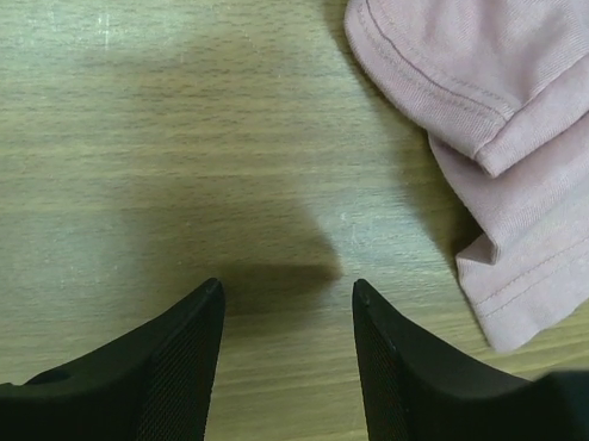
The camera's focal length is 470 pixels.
Question: I want the depth gap: how far behind the hem at pixel (458, 112) is the spot at pixel (436, 328) in cm? Number only.
Answer: 4.4

Question: What is the direct line distance between the hem at pixel (458, 112) and the spot at pixel (346, 222) in cm? Number only.
Answer: 4.9

Question: Tell me the distance from the camera to the spot at pixel (389, 113). [cm] Number only.
Answer: 14.8

Question: Let me know the depth of the spot at pixel (112, 236). [cm] Number only.
Answer: 14.2

Question: How far is the spot at pixel (318, 160) from me, looking through this camera in cm? Number only.
Answer: 14.8

